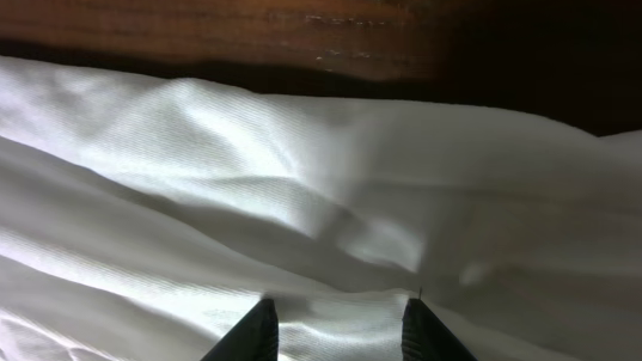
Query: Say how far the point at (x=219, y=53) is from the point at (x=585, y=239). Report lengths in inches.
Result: Around 3.9 in, point to point.
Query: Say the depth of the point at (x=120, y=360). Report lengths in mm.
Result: Looks like 131 mm.
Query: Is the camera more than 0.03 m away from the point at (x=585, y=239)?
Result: Yes
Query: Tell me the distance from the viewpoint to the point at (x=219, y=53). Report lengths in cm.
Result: The camera is 10.4 cm from the point at (x=219, y=53).
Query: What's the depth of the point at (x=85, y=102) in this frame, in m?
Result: It's roughly 0.109 m from the lens.
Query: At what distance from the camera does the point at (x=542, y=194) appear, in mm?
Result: Approximately 81 mm.
